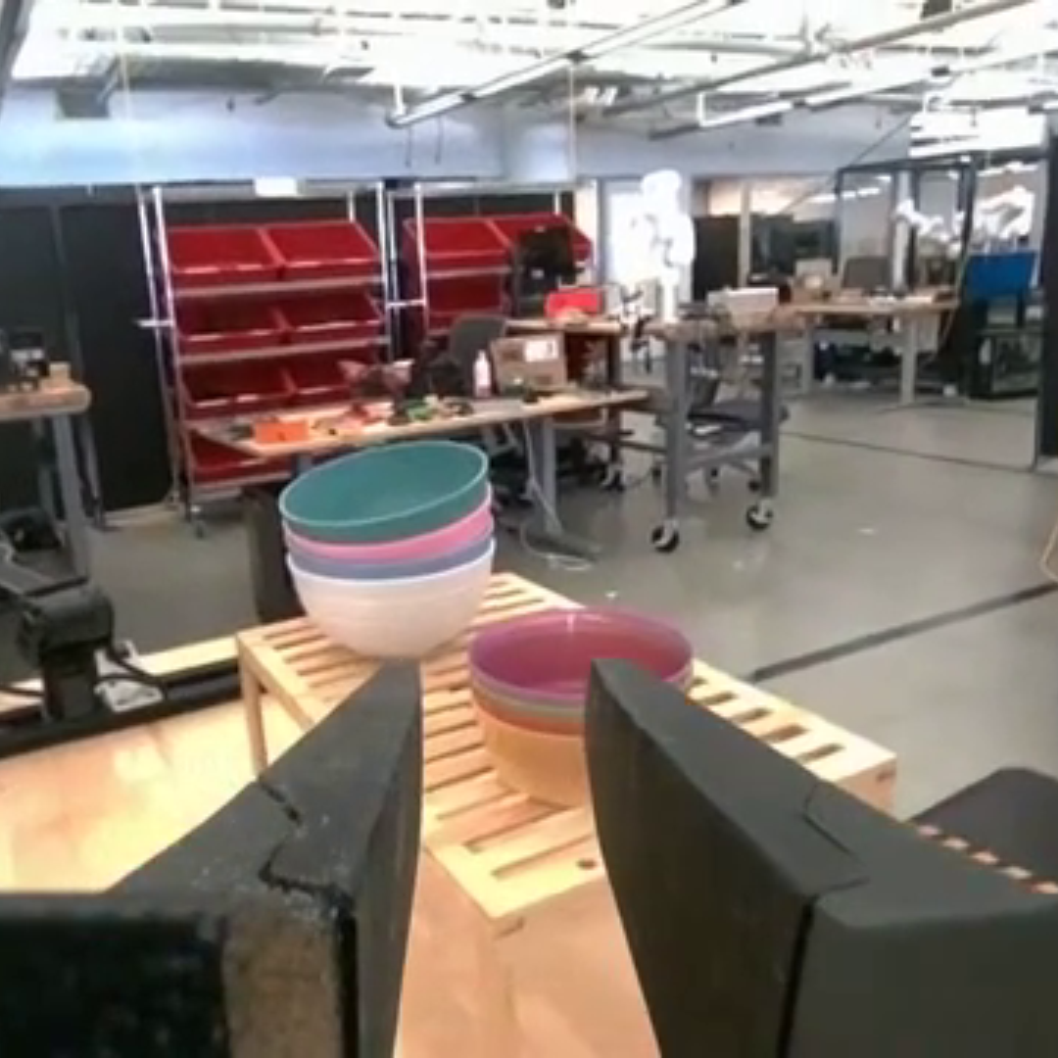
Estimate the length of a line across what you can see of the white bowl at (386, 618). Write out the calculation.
Physical span: about 11.9 cm
Opposite edges: (305, 609), (479, 601)
Apparent span = sqrt((479 - 305)^2 + (609 - 601)^2) = 174 px
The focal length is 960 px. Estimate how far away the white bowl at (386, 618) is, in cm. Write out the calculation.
Distance = focal length * physical span / apparent span = 960 * 11.9 / 174 = 65.7 cm
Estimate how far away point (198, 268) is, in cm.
452.1
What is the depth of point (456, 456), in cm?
69.5
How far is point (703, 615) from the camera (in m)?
3.332
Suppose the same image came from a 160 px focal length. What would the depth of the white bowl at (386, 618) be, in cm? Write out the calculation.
Distance = focal length * physical span / apparent span = 160 * 11.9 / 174 = 10.9 cm
